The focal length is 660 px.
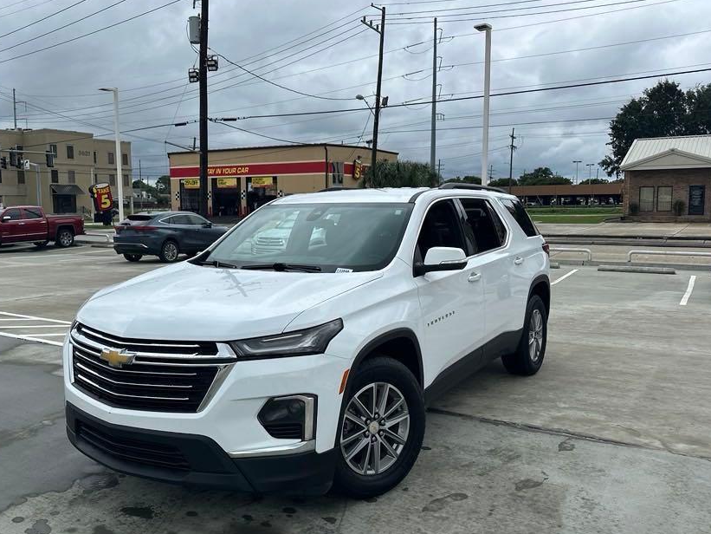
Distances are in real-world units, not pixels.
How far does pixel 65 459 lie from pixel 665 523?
146 inches

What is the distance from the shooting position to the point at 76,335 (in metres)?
3.70

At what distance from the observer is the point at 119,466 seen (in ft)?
10.8

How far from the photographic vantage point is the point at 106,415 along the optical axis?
332 centimetres

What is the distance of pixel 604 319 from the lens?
10199 millimetres

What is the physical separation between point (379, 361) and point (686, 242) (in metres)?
26.9

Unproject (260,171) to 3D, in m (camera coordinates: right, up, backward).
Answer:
(-8.00, 8.02, -54.97)

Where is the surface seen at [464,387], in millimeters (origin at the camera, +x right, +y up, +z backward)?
(1012, -1125, -6202)

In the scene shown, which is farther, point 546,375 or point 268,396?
point 546,375

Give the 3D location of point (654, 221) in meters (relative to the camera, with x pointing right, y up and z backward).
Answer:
(19.58, 2.98, -44.46)

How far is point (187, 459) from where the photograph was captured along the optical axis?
3.15 metres

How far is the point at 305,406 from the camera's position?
3231 millimetres

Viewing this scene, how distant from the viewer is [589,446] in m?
4.74

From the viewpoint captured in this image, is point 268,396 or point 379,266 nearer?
point 268,396

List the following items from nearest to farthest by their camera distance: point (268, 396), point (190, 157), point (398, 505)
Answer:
point (268, 396), point (398, 505), point (190, 157)

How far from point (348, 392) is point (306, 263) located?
1.13 m

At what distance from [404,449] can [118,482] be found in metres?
1.80

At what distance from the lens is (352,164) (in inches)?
2188

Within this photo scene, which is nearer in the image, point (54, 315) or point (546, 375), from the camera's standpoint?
point (546, 375)

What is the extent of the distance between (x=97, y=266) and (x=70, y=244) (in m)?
10.1

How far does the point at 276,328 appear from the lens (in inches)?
128

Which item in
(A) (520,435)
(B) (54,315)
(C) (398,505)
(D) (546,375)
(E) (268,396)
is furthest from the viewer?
(B) (54,315)

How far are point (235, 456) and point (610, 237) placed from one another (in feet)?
98.1
